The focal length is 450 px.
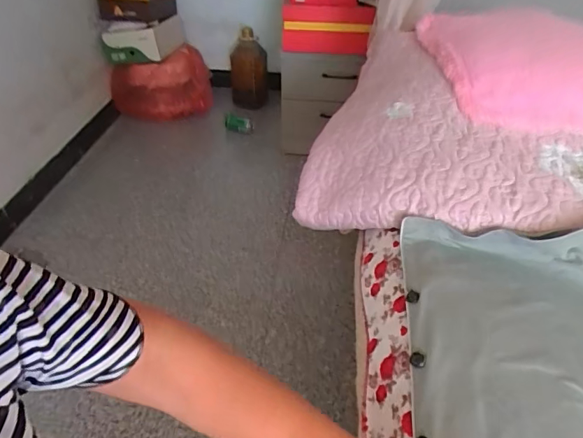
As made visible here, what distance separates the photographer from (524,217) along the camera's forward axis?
1.773 feet

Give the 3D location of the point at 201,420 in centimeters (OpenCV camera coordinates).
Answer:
(-6.9, 15.4, 34.1)

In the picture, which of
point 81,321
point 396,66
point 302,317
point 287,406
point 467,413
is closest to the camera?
point 81,321

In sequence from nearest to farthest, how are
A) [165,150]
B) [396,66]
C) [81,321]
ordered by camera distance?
[81,321] → [396,66] → [165,150]

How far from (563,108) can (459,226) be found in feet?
0.892

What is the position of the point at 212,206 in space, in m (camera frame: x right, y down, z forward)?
(-0.240, -0.037, 1.348)

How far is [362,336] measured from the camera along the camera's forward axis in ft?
1.803

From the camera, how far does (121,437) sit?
33.71 inches

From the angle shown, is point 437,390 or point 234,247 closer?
point 437,390

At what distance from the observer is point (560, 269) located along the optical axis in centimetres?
52.2

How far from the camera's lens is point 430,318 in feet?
1.561

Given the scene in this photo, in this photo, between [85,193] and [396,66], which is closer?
[396,66]

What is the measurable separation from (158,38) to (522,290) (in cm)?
146.6

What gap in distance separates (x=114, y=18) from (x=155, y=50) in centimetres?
15.9

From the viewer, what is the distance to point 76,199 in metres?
1.383

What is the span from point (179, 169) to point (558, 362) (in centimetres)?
126.5

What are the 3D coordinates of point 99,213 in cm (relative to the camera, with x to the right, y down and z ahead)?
(-57.9, -1.6, 134.7)

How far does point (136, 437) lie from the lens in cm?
85.7

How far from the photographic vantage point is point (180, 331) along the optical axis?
1.132 ft

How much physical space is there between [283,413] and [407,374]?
0.175m

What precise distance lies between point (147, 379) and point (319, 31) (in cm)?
110.8

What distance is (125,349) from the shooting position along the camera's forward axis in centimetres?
30.8

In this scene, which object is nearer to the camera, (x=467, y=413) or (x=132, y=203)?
(x=467, y=413)
